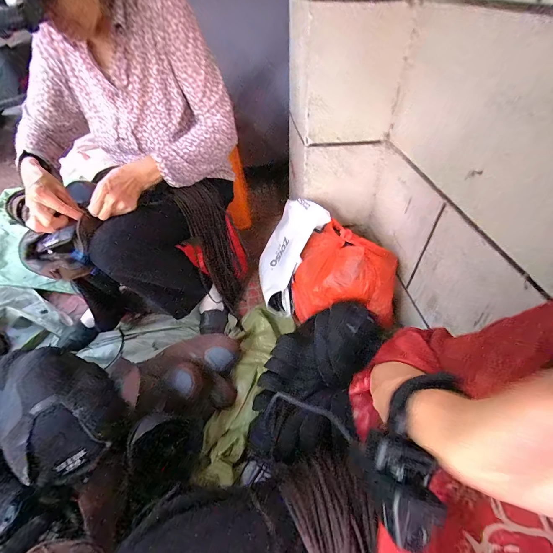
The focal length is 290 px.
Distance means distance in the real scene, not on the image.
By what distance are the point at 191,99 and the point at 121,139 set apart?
19.6 cm

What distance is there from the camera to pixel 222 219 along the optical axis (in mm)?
833

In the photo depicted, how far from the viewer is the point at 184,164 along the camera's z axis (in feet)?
2.10

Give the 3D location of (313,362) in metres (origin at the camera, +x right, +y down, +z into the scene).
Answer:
(0.087, 0.200, 0.670)

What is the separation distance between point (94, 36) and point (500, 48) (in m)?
0.72

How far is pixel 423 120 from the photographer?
59.8cm

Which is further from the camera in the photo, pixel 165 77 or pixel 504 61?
pixel 165 77

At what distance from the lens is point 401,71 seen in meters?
0.68

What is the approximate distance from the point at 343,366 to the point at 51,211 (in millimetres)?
685

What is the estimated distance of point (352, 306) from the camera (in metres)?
0.76

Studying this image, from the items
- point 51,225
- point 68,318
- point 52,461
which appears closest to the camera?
point 52,461

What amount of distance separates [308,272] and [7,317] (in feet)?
3.30

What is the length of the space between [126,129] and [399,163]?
0.68m

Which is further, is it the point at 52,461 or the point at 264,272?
the point at 264,272

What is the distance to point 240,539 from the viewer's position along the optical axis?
0.35 m

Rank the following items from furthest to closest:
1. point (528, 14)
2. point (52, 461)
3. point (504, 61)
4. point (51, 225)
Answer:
1. point (51, 225)
2. point (52, 461)
3. point (504, 61)
4. point (528, 14)

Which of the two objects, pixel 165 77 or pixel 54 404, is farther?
pixel 165 77

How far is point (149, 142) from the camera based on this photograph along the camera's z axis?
0.70 m

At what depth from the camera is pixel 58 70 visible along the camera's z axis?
64.7 cm

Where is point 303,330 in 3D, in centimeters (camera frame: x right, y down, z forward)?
(7.0, 13.8, 72.9)

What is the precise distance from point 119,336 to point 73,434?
1.509 ft

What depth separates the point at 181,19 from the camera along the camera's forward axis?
57.5 cm

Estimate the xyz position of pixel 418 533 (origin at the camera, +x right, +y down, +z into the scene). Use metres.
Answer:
(0.080, 0.144, 0.162)
